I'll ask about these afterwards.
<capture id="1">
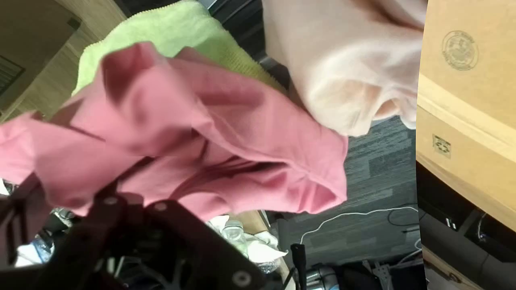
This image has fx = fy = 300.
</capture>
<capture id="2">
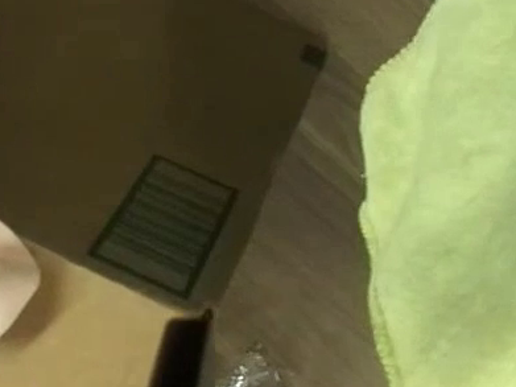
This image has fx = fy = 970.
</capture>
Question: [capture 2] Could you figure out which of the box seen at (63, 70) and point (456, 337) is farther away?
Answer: the box seen at (63, 70)

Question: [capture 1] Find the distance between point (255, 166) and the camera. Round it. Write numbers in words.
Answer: sixteen centimetres

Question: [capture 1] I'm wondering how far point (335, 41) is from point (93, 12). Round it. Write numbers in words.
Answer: twenty-four centimetres

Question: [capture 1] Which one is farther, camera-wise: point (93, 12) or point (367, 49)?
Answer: point (93, 12)

